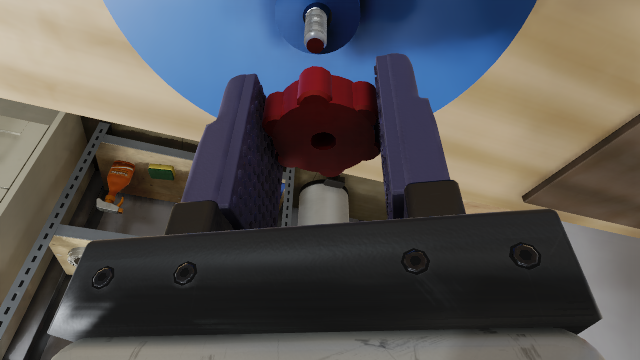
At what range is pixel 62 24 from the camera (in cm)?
21.2

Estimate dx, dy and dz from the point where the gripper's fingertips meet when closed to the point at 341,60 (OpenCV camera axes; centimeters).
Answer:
(0.9, -3.0, 3.9)

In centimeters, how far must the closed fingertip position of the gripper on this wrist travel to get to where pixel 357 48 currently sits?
5.0

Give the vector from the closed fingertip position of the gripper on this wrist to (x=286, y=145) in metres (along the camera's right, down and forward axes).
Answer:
(-0.013, 0.014, -0.008)

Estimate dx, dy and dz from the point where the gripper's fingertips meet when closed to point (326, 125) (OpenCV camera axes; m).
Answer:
(0.001, 0.009, -0.016)

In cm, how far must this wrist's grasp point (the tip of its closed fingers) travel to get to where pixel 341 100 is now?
2.2

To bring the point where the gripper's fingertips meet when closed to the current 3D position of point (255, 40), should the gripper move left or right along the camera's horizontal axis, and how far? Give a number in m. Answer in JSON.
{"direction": "left", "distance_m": 0.030}

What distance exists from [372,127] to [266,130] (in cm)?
3.4

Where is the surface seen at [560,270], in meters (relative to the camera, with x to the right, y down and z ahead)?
(0.038, 0.014, 0.057)

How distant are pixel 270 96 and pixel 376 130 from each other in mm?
38

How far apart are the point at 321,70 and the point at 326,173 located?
0.129 ft

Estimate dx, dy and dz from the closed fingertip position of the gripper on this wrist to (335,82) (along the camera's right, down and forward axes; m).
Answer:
(0.003, -0.004, -0.018)

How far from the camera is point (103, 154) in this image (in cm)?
142.6

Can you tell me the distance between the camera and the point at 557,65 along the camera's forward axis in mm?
231

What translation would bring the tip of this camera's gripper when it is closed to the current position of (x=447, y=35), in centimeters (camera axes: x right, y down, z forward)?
(5.4, -3.7, 2.8)

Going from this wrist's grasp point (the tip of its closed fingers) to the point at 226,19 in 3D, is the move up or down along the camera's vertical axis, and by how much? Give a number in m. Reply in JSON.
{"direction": "up", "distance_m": 0.042}

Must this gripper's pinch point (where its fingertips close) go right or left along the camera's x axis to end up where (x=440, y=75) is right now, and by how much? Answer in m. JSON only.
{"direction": "right", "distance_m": 0.057}

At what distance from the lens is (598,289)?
93.7cm

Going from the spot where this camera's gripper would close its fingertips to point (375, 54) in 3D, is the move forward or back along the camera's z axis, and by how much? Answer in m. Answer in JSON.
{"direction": "forward", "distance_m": 0.036}

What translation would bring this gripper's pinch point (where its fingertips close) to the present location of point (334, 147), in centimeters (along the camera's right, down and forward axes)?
(0.3, 1.5, -0.8)
